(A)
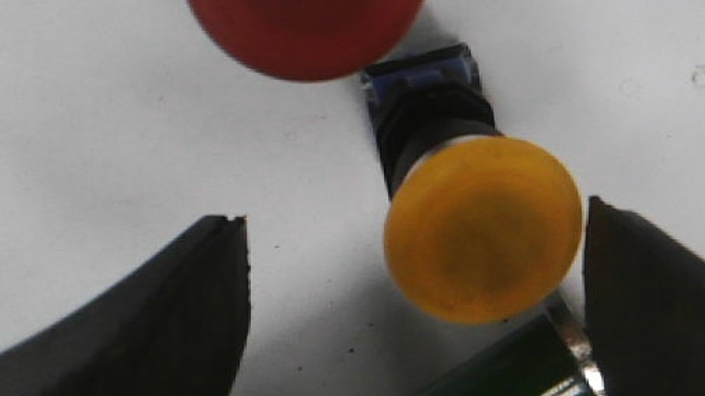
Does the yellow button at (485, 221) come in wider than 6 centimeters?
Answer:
no
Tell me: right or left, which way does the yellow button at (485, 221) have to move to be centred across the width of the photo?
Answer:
left
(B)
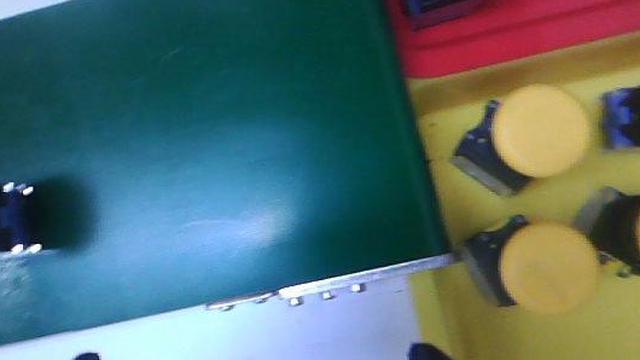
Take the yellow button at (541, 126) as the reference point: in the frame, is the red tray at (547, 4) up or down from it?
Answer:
up
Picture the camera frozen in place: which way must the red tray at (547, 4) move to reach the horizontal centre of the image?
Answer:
left
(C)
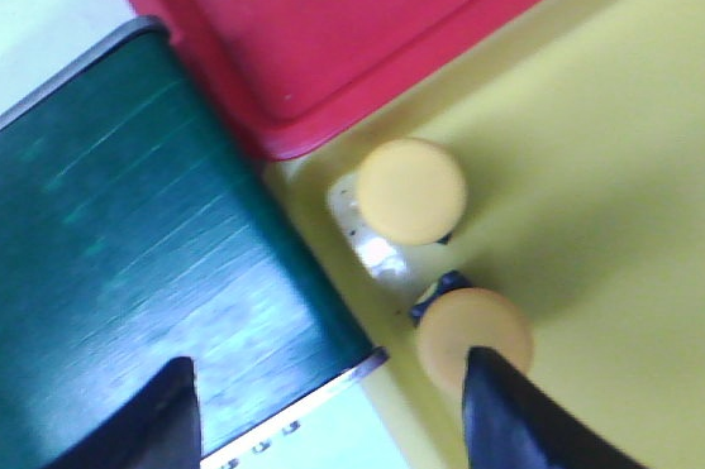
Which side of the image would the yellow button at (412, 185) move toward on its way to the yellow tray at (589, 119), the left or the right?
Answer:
right
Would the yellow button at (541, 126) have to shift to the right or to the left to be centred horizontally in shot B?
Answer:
left
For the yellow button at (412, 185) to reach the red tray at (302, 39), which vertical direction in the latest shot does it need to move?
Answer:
up
